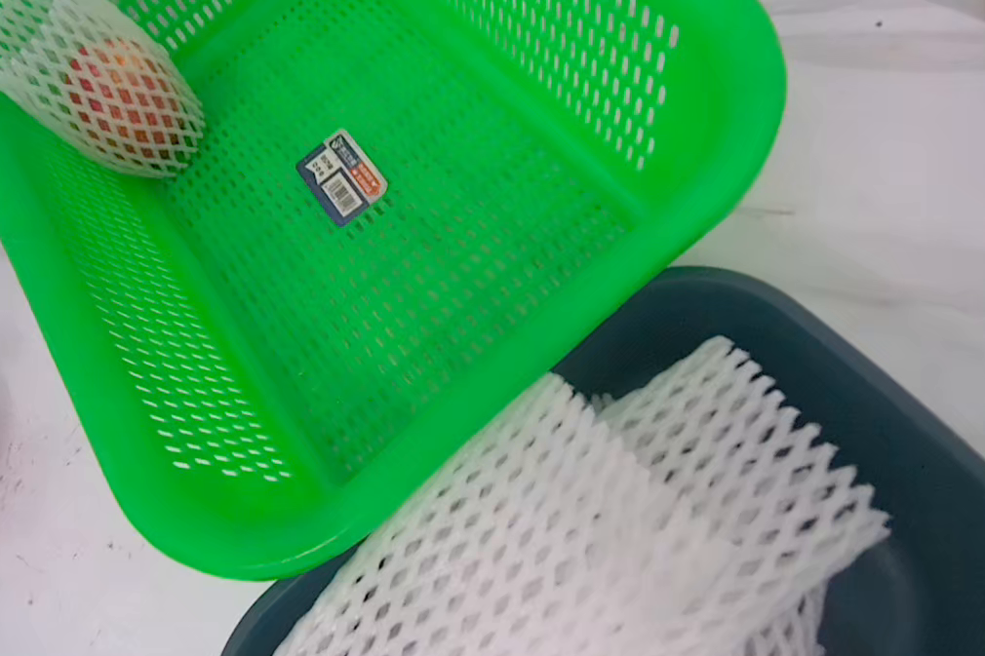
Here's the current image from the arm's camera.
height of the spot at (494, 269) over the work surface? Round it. 0 cm.
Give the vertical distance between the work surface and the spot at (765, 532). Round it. 9 cm.
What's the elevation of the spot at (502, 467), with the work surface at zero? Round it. 9 cm.
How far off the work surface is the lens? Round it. 27 cm.
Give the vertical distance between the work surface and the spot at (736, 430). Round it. 9 cm.
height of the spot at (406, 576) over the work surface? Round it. 9 cm.
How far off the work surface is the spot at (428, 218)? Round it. 0 cm.
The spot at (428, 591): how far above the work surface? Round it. 9 cm.
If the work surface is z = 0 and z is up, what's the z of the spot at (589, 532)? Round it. 9 cm.
